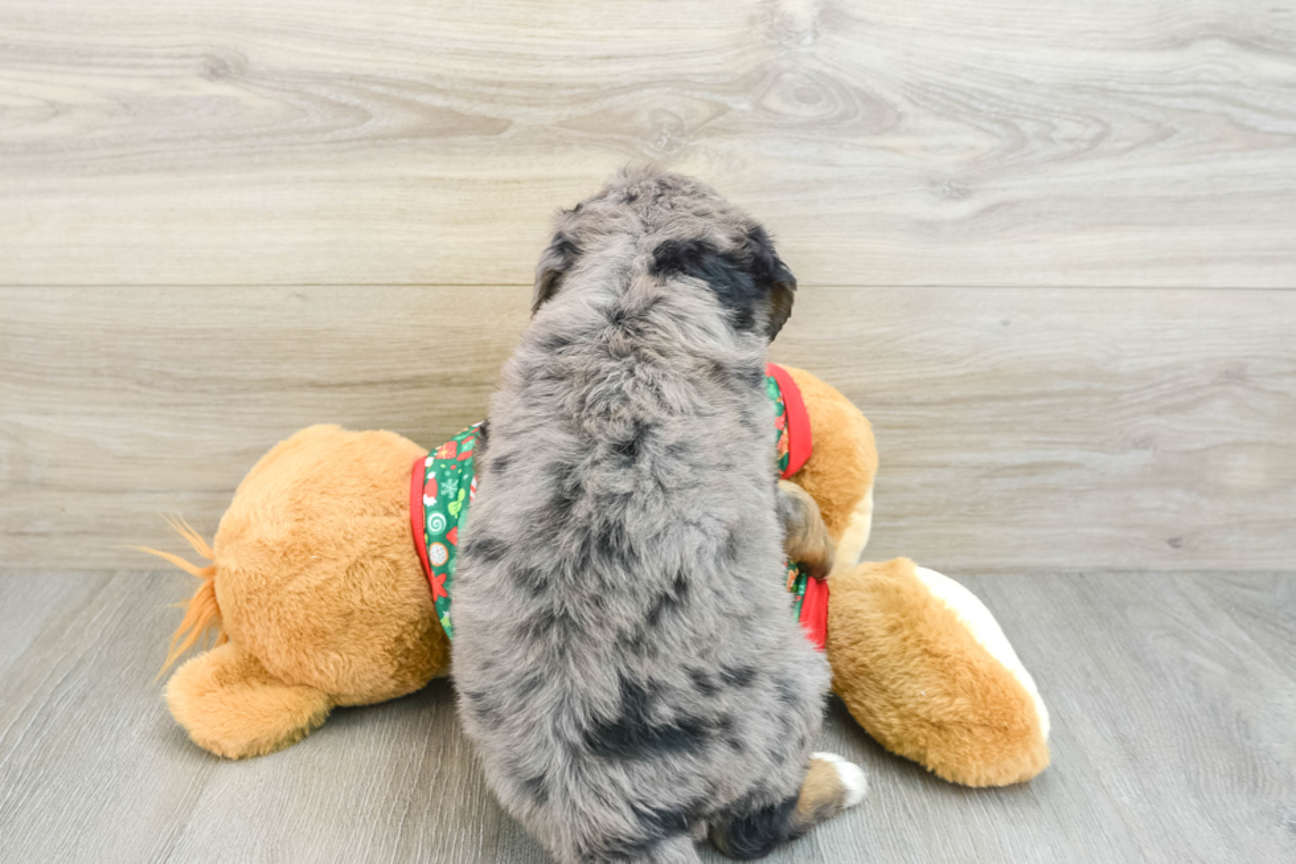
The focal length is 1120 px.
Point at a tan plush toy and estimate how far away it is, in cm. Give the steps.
Pixel: (392, 559)
Endpoints: (154, 552), (1000, 631)
Size in pixels = √((1000 − 154)² + (631 − 552)²) = 850 px
Real size ≈ 38.0 cm
Depth = focal length × real size ÷ size in pixels = 1120 × 38.0 ÷ 850 = 50.1 cm
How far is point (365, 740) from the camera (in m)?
0.514
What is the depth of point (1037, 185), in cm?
56.6
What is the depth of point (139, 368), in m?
0.589
